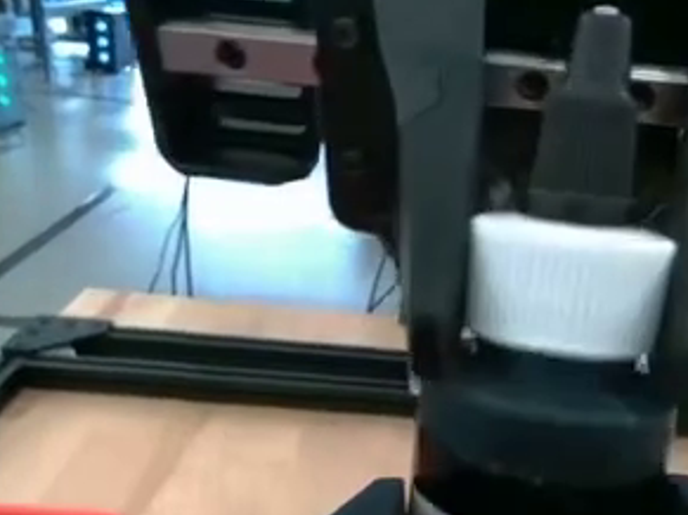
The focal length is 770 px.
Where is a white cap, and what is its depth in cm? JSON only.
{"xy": [563, 279], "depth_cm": 9.0}
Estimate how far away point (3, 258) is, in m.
2.755
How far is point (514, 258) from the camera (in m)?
0.091
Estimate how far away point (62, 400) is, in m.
0.535
